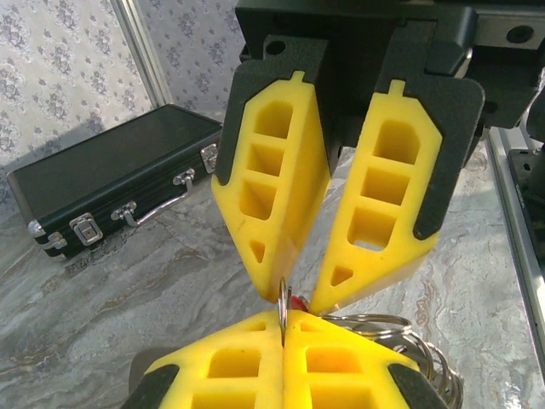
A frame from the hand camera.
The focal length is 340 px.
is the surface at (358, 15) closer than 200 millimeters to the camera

Yes.

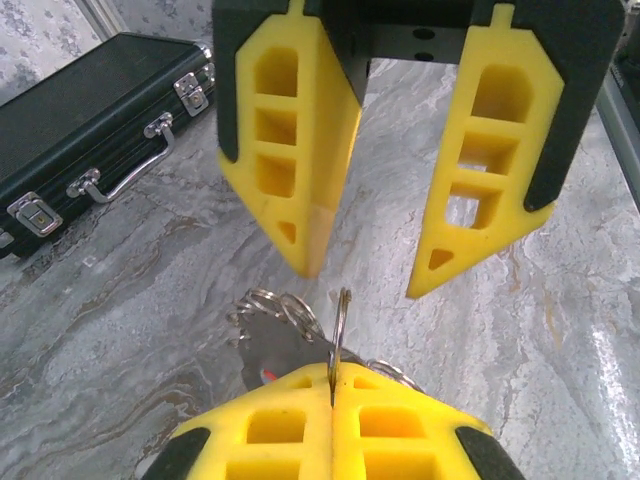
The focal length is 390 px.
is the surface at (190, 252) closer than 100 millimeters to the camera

No.

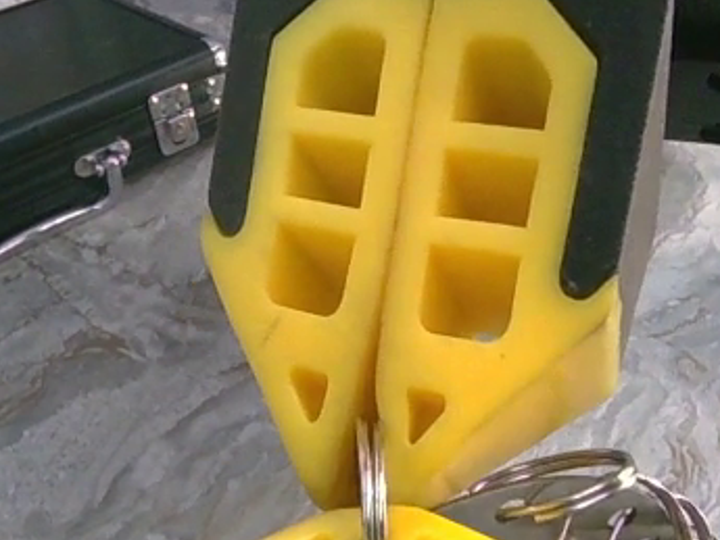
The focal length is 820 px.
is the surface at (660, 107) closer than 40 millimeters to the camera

No.

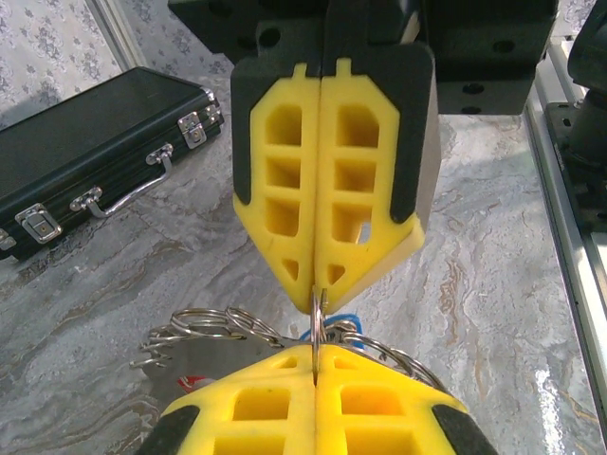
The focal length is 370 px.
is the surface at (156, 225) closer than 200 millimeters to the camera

No.

